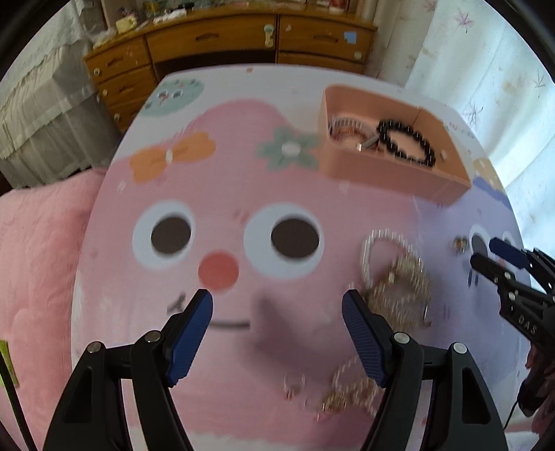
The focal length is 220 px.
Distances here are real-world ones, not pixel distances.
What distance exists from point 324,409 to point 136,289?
0.619 feet

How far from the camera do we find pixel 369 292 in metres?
0.161

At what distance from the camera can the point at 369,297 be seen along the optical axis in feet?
0.524

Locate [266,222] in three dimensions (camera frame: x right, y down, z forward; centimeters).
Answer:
(-0.9, -0.3, 19.3)

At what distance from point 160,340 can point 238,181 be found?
16.7cm

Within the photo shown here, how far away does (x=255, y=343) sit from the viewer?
14.9 cm

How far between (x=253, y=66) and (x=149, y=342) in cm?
43.3

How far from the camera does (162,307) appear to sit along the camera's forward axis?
15.5 centimetres

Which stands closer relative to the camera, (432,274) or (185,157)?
(432,274)

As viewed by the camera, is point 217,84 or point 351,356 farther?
point 217,84

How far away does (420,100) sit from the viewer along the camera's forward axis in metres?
0.331

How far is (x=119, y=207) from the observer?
0.637 feet

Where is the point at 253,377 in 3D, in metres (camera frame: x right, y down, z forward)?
(-0.018, 0.114, 0.137)

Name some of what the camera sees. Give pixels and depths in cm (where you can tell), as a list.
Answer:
- pink box [390, 171]: 18.8 cm
- gold ring [334, 401]
- pink bedspread [29, 266]
- black bead bracelet [406, 143]

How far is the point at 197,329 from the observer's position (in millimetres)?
89

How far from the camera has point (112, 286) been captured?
0.519 ft

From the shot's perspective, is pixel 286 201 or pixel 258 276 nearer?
pixel 258 276

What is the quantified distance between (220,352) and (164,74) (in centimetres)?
100.6
